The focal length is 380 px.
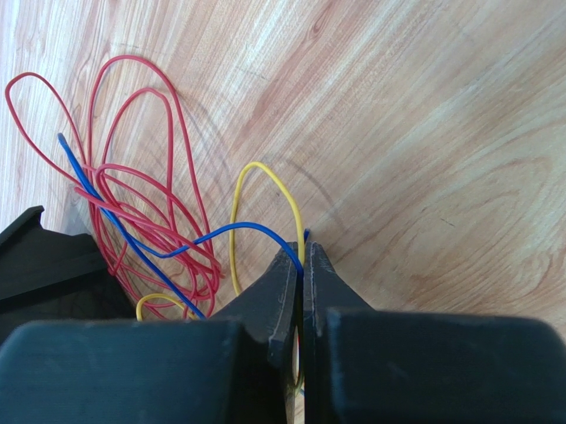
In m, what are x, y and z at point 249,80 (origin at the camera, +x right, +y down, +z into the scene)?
(-0.013, -0.053, 0.153)

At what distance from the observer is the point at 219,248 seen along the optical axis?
0.190 metres

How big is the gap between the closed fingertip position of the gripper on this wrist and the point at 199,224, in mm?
69

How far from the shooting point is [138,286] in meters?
0.253

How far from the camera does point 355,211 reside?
0.136 metres

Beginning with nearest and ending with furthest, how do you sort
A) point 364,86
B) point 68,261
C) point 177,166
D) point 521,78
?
1. point 521,78
2. point 364,86
3. point 177,166
4. point 68,261

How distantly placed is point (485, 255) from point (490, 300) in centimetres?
1.4

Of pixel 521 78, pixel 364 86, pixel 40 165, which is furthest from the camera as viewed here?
pixel 40 165

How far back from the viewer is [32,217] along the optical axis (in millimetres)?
261

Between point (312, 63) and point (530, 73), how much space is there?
68mm

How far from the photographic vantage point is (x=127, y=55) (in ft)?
0.662

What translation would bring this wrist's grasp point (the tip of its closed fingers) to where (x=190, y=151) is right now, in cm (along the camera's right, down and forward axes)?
(-5.1, -4.6, 3.8)

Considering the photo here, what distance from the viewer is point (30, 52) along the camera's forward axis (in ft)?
0.906

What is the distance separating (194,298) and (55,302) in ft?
0.311

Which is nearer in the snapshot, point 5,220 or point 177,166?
point 177,166

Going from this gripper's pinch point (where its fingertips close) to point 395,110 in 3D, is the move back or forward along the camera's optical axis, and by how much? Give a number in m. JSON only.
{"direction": "back", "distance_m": 0.031}

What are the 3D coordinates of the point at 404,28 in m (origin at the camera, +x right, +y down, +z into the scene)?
(0.036, -0.054, 0.110)

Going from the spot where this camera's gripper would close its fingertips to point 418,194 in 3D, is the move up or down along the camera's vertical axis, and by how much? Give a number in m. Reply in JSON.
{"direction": "up", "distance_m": 0.022}

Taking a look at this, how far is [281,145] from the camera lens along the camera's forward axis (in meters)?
0.150

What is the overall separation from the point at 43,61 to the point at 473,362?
320 millimetres

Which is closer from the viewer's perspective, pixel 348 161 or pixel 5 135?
pixel 348 161

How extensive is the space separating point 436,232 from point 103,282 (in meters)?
0.226

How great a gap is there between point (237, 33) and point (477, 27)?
9.1cm

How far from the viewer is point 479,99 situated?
102 mm

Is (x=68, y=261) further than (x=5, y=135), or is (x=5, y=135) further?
(x=5, y=135)

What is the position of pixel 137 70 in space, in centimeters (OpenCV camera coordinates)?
(-7.5, -7.3, 20.0)

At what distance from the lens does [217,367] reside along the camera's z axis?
0.109ft
